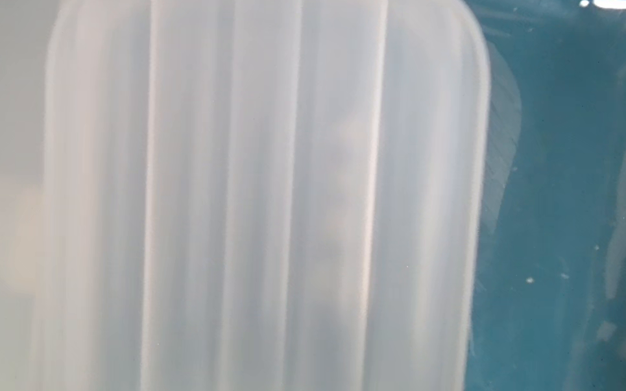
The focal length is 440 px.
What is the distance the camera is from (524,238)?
121 mm

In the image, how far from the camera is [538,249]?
12.2cm

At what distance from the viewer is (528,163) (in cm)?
11.7

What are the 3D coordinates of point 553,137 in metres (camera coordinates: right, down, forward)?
(0.056, -0.013, 0.116)

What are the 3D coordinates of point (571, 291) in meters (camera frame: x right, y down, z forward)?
(0.065, 0.023, 0.125)

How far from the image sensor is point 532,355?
127 millimetres

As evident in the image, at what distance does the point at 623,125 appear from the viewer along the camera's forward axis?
0.117 metres

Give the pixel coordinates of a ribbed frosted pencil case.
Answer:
[261, 259]

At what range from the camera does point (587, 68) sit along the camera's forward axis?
11.3cm

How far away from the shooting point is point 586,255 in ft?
0.405

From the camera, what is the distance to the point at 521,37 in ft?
0.363
